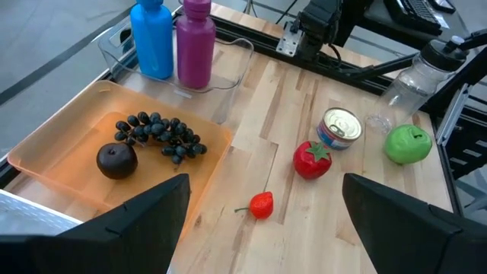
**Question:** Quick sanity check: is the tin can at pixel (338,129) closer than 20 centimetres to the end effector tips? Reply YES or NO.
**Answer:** NO

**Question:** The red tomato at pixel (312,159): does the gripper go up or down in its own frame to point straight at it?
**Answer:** down

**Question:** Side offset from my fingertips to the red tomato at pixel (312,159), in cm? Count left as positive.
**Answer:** -10.1

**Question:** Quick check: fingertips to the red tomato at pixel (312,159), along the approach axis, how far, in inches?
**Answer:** 11.2

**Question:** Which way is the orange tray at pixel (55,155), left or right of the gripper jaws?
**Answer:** left

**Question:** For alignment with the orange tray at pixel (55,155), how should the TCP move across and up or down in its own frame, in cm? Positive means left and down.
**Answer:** (31.2, 10.0)

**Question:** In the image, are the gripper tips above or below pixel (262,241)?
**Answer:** above

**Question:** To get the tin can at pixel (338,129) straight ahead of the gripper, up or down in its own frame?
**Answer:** down

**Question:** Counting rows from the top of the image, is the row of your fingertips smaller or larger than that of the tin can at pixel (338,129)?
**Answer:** larger

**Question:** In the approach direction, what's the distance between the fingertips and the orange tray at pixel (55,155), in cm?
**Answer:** 25.6

